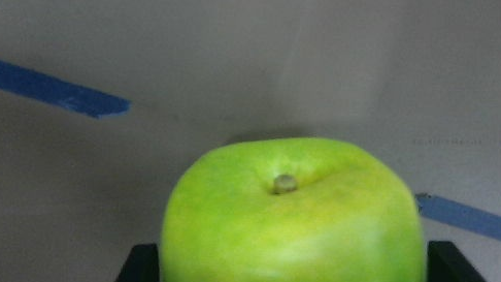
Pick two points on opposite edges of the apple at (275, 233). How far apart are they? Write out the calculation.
Actual span: about 7.9 cm
Edges: (161, 233), (423, 233)
Apparent span = 423 - 161 = 262 px
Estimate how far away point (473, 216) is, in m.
0.198
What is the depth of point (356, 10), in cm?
18.3
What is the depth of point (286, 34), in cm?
18.1
